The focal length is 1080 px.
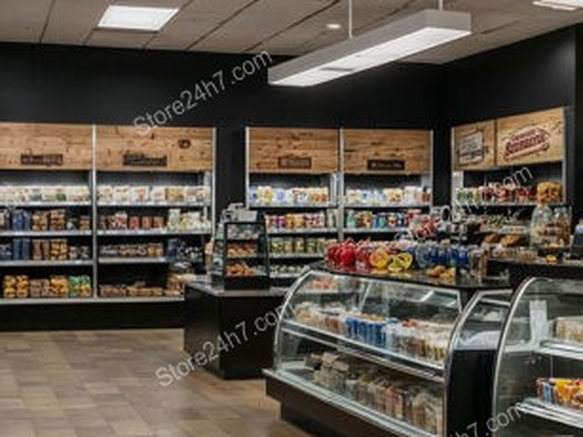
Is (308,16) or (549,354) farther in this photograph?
(308,16)

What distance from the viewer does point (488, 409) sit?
17.0 feet

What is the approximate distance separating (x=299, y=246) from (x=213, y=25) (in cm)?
332

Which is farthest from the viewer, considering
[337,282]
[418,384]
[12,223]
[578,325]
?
[12,223]

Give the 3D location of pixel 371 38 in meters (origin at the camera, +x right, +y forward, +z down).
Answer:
(0.60, 8.15, -1.33)

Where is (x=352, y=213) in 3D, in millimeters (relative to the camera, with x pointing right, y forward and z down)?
(778, 13852, -58)

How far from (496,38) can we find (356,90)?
2.53 m

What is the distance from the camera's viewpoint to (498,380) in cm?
487

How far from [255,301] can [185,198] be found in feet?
13.5

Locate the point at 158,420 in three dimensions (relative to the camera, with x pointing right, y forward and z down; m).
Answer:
(-0.93, 7.59, 1.42)

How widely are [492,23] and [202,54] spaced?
400cm

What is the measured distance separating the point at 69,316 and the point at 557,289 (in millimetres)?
9084

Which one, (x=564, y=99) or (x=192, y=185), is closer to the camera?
(x=564, y=99)

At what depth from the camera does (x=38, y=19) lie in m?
11.4

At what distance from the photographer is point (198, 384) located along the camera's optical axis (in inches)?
360

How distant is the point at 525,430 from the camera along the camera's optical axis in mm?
4887

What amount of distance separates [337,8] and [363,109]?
374 cm

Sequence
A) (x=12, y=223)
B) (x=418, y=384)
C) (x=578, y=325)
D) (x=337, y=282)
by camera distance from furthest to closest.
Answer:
1. (x=12, y=223)
2. (x=337, y=282)
3. (x=418, y=384)
4. (x=578, y=325)

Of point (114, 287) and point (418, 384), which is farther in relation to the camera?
point (114, 287)

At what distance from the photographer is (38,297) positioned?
1294 centimetres

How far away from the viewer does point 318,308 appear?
7.47 metres

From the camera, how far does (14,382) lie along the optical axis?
30.2 feet

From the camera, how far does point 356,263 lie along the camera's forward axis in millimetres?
7281
